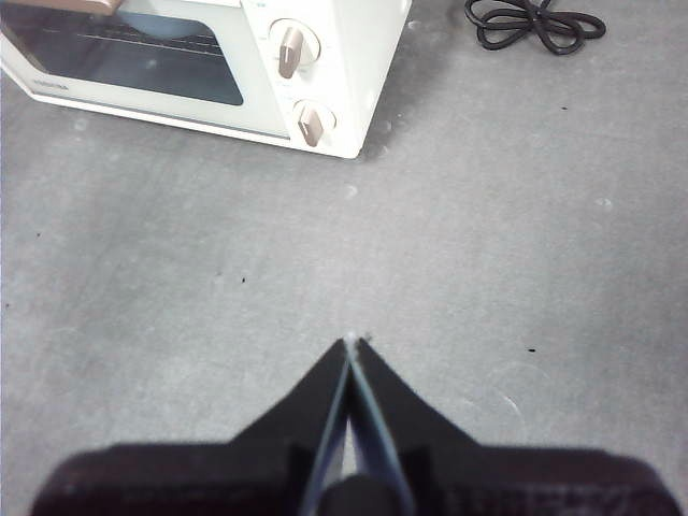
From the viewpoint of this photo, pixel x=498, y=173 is 17.7 inches away.
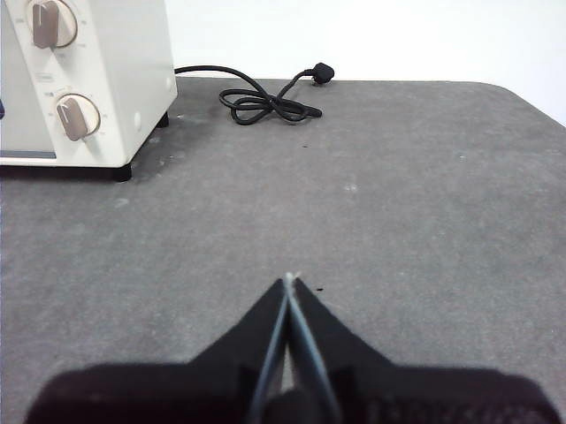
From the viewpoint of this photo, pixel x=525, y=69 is 27.8 inches away.
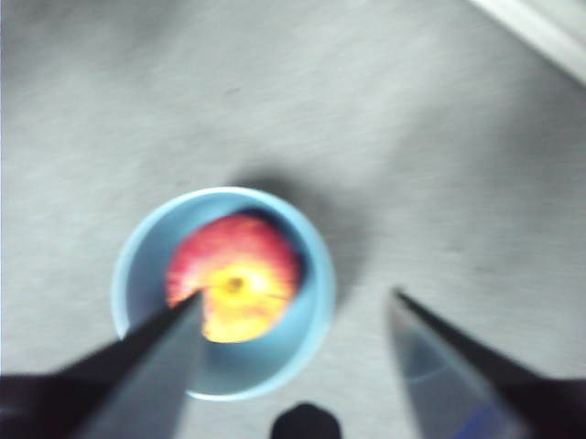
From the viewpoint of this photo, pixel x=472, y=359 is 3.5 inches away.
